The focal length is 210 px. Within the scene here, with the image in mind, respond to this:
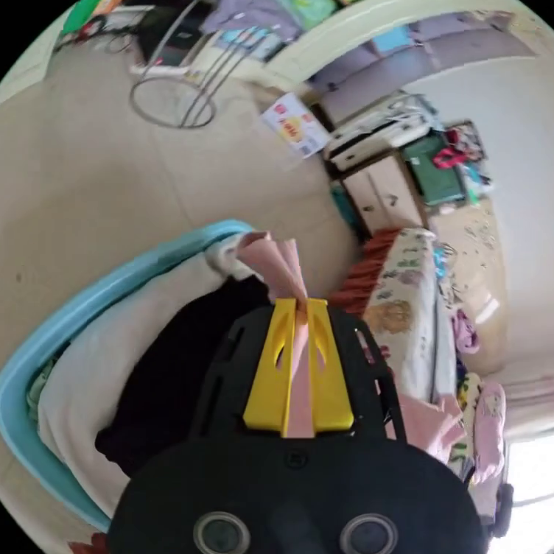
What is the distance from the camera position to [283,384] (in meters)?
0.071

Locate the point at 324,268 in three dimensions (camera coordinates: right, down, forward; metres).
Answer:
(0.203, -0.038, 0.871)

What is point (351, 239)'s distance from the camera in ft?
3.714

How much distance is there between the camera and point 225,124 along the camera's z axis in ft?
2.308

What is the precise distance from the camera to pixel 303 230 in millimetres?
845

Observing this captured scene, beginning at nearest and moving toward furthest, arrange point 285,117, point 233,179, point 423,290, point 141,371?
point 141,371, point 423,290, point 233,179, point 285,117

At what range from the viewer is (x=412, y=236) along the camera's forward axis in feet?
2.951

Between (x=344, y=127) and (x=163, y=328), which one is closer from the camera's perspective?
(x=163, y=328)

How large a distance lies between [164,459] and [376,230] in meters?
1.213

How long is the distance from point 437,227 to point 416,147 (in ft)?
1.948

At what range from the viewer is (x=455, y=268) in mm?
1193

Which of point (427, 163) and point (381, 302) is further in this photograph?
point (427, 163)

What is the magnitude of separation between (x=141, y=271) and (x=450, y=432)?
2.383 feet

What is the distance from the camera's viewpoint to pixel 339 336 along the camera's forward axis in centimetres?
9.0

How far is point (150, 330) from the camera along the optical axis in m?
0.220

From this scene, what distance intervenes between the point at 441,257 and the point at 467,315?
0.836 meters

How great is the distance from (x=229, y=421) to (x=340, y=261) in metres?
0.986

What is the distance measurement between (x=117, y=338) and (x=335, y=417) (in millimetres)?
255

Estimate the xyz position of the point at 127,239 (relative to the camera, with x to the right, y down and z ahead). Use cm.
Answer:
(-33.1, -8.9, 39.1)

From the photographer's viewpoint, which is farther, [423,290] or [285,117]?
[285,117]

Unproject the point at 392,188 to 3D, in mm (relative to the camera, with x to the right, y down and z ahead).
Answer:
(596, -488, 943)

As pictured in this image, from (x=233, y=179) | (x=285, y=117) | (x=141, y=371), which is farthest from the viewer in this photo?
(x=285, y=117)

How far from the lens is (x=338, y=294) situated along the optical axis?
72.2 centimetres
